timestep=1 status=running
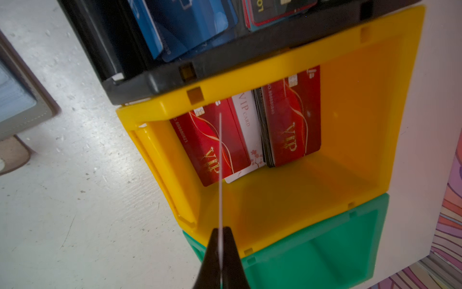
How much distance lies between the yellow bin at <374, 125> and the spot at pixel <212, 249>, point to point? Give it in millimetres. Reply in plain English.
~134 millimeters

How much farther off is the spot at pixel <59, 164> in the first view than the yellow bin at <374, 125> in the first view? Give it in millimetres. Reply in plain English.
Roughly 34 millimeters farther from the camera.

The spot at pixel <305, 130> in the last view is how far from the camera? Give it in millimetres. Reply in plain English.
I'd estimate 161 millimeters.

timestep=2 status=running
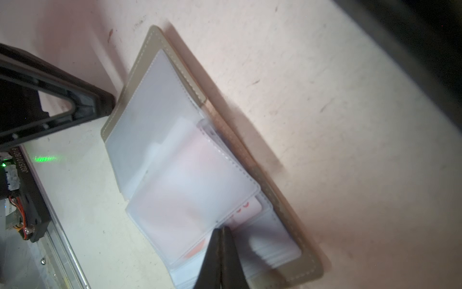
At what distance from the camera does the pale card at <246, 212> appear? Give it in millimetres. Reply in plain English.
About 88 millimeters from the camera.

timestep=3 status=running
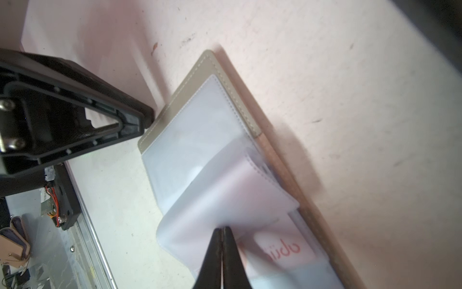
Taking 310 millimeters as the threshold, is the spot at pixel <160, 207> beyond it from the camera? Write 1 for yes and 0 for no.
0

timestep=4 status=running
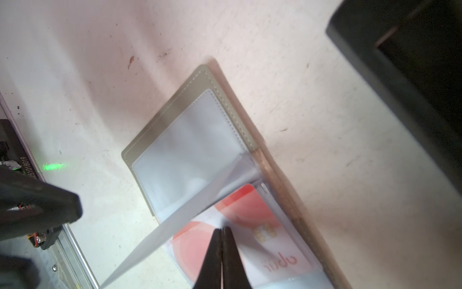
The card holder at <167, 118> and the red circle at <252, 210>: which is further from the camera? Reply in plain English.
My answer is the card holder.

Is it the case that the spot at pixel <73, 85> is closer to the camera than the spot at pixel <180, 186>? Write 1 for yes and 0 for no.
0

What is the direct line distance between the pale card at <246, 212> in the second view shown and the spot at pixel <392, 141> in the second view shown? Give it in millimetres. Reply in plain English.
Straight line: 69 millimeters.

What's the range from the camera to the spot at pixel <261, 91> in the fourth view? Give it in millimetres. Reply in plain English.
It's roughly 88 millimeters from the lens.

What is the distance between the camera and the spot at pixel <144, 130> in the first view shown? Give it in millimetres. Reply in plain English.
Maybe 106 millimeters.

